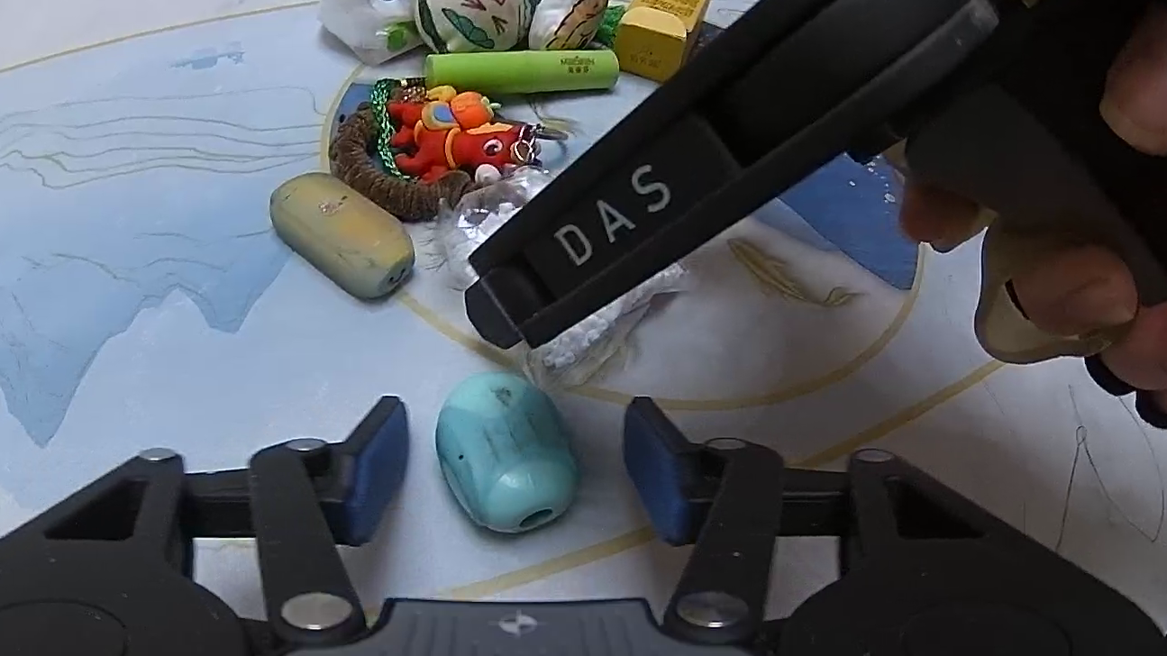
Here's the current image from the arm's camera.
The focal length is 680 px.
narrower than 1.5 centimeters, the teal barrel-shaped toy near x=506, y=467? Reply YES or NO. NO
Report the depth value at the teal barrel-shaped toy near x=506, y=467. (in centimeters) No need to be exact. Leave out the unit. 14
